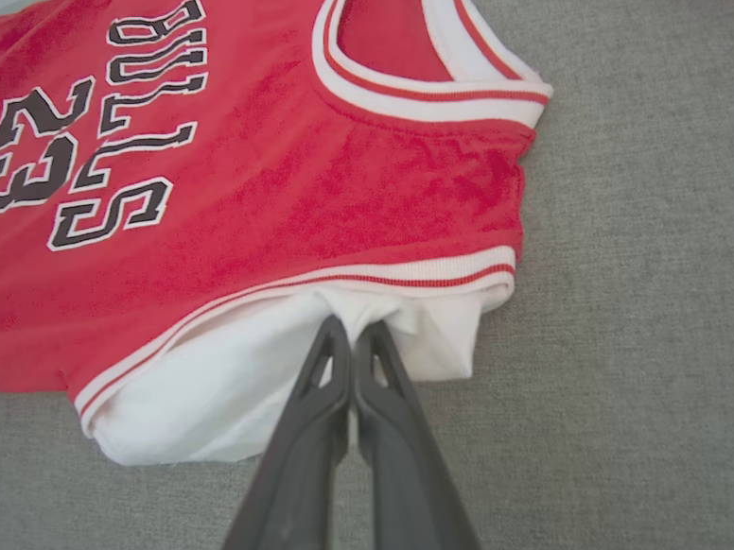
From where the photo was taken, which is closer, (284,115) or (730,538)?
(730,538)

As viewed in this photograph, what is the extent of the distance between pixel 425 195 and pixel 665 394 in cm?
9.6

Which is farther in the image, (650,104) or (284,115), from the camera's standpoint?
(284,115)

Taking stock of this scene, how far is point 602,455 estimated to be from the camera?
0.427ft

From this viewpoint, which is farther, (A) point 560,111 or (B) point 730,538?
(A) point 560,111

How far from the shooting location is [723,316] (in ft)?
0.439

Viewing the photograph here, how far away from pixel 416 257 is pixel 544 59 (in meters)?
0.096

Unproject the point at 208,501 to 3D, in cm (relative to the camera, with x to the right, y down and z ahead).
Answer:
(-5.6, 8.0, 16.2)

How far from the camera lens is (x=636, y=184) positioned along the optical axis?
15.1 centimetres

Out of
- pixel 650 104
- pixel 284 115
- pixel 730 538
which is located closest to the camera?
pixel 730 538

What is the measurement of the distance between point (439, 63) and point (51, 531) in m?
0.242

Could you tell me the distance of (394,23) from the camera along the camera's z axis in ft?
0.669

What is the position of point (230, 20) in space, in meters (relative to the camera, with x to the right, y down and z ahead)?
(-0.069, -0.128, 0.233)

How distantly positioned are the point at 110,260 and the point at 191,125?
0.229 ft

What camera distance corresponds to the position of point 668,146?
0.500 ft

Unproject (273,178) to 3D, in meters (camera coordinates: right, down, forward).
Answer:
(-0.037, -0.038, 0.186)

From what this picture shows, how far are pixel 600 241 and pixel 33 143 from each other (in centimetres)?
28.2

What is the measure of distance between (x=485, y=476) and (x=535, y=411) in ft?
0.080

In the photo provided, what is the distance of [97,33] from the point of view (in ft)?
0.882

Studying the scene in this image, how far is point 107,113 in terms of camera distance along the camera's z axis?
23.0cm

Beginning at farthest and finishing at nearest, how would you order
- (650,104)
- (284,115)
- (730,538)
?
(284,115) → (650,104) → (730,538)

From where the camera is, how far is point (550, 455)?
0.134m

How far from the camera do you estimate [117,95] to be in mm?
232
